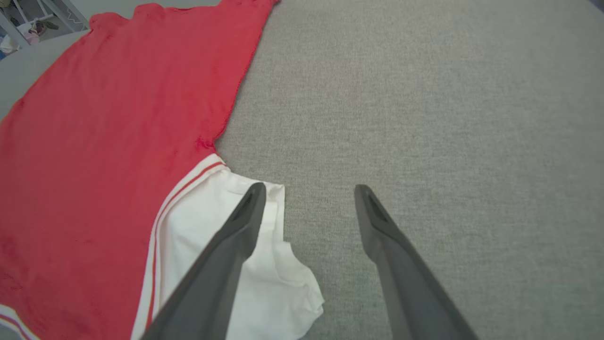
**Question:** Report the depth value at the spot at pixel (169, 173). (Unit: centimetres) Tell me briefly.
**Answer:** The spot at pixel (169, 173) has a depth from the camera of 19.0 cm.

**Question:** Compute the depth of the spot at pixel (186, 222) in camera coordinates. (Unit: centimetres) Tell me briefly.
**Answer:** In this image, the depth of the spot at pixel (186, 222) is roughly 15.9 cm.

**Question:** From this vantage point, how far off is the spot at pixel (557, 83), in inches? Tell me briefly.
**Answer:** The spot at pixel (557, 83) is at a depth of 7.2 in.

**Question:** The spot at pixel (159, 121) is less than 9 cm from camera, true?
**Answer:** No

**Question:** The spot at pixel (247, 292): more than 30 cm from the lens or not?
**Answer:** No

